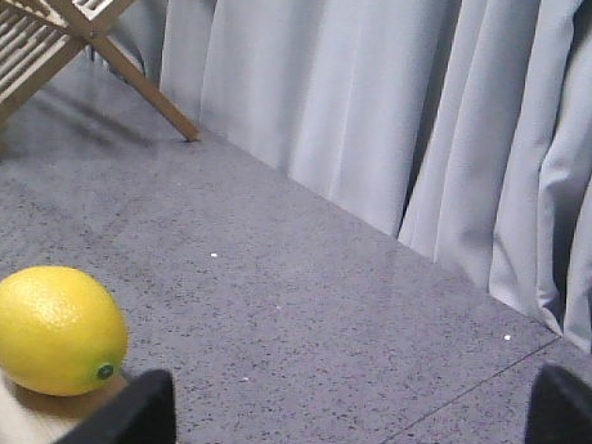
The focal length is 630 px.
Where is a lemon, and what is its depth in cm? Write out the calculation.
Location: (53, 327)
Edges: (54, 267), (54, 394)
Apparent size = 394 - 267 = 127 px
Real size ≈ 6.8 cm
Distance from the camera = focal length * real size / apparent size = 630 * 6.8 / 127 = 33.7 cm
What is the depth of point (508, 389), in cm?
47.2
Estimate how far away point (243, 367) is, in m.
0.43
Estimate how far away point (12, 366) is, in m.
0.33
